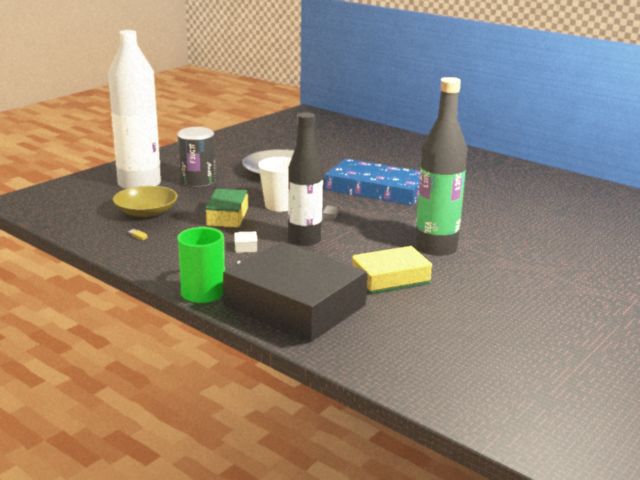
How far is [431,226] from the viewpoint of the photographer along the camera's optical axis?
4.635 ft

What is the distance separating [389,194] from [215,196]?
1.146 ft

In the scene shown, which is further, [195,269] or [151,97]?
[151,97]

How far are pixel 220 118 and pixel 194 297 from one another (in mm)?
3910

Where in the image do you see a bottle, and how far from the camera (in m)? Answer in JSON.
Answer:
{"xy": [305, 186], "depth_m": 1.410}

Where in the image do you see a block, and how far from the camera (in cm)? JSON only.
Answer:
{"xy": [246, 242], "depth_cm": 142.3}

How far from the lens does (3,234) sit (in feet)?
11.389

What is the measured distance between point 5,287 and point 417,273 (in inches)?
86.07

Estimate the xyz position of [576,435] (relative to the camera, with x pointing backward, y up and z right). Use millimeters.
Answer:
(-991, -236, 310)

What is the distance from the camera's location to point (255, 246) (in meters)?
1.428

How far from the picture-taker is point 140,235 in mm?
1466

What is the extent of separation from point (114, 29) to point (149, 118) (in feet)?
14.205

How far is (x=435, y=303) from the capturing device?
127.9cm

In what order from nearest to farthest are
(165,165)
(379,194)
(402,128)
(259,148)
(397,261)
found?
1. (397,261)
2. (379,194)
3. (165,165)
4. (259,148)
5. (402,128)

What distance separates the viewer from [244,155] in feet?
6.204

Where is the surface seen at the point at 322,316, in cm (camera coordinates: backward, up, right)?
(-117.3, -10.9, 0.4)

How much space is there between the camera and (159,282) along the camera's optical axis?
4.341ft

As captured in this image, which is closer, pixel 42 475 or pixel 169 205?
pixel 169 205

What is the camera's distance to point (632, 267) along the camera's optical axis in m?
1.406
